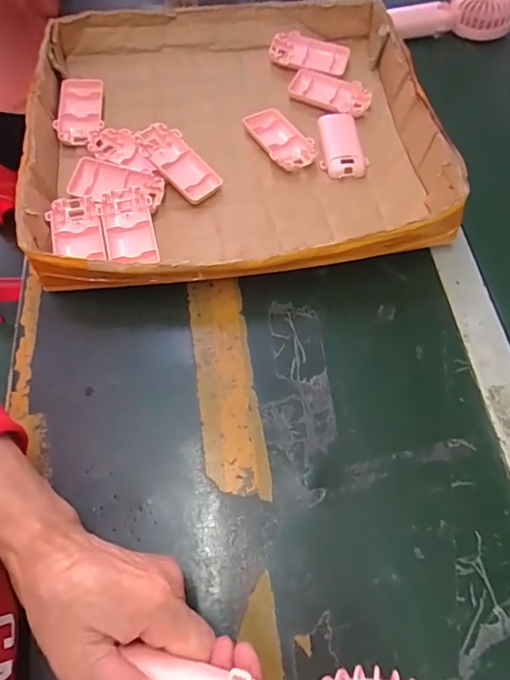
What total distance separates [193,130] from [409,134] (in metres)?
0.241

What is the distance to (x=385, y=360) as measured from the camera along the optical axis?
43.4 centimetres

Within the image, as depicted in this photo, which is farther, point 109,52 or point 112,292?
point 109,52

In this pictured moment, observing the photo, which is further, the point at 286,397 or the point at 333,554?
the point at 286,397

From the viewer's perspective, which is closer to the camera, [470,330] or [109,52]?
[470,330]

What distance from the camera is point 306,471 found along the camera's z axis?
385 mm

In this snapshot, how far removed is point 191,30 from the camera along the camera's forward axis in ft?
1.874

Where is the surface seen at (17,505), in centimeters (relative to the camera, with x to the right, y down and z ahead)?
(-13.8, 9.6, 28.4)

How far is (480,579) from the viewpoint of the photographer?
35.2 cm

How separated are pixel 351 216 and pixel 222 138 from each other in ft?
0.576

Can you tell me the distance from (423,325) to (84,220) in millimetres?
338

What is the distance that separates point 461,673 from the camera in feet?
1.067

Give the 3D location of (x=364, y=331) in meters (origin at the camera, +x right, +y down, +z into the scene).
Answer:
(0.100, -0.007, 0.447)

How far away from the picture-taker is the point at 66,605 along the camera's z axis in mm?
249

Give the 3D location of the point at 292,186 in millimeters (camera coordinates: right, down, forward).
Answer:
(40, -163, 520)

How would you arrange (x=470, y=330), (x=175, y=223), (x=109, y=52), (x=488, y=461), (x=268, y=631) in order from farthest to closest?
1. (x=109, y=52)
2. (x=175, y=223)
3. (x=470, y=330)
4. (x=488, y=461)
5. (x=268, y=631)

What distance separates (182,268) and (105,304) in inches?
3.59

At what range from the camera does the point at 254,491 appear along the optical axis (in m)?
0.378

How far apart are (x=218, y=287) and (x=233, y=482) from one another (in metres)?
0.180

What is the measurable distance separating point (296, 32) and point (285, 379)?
43.4cm

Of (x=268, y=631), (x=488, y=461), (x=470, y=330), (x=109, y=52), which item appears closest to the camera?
(x=268, y=631)

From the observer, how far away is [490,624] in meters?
0.340

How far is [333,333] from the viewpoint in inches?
17.60
